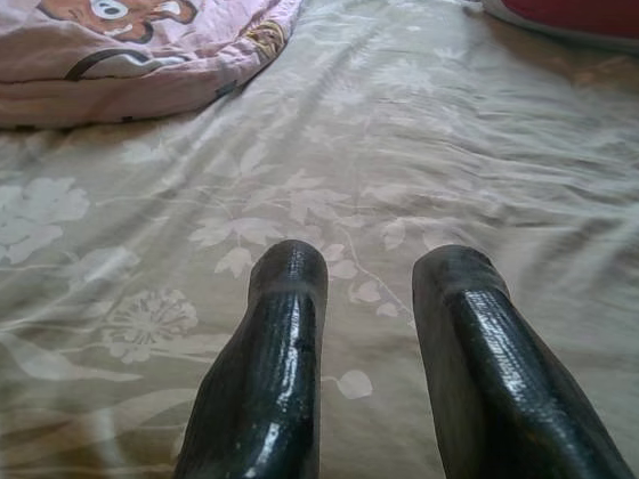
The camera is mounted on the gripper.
So how far away from us is point (621, 267) in this picture?
Answer: Roughly 15.1 inches from the viewpoint.
distance from point (97, 364) to point (22, 443)?
Answer: Straight line: 2.3 inches.
Estimate the distance that separates point (27, 102) and point (304, 50).
Answer: Estimated: 13.7 inches.
In this image, is point (304, 50) over 12 inches away from the camera? Reply YES or NO.
Answer: YES
Along the viewing direction, how far away is point (184, 13)?
Answer: It's about 26.6 inches away.
Depth-wise, how much farther is point (27, 102) than point (14, 270)?
Answer: Roughly 4.6 inches.
Depth reading at point (97, 364)?
Answer: Around 12.1 inches.
